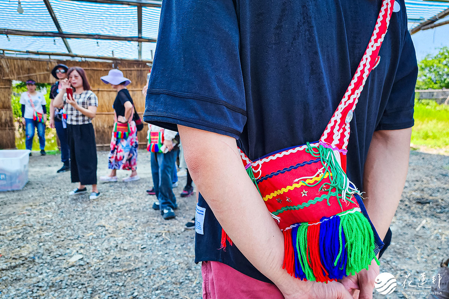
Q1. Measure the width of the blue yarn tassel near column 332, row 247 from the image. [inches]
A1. Approx. 1.7 inches

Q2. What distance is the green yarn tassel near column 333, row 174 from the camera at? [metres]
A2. Approx. 0.636 metres

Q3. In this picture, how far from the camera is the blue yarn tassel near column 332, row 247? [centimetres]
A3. Approx. 60.7 centimetres

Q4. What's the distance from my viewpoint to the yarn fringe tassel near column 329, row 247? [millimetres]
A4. Approx. 608 millimetres

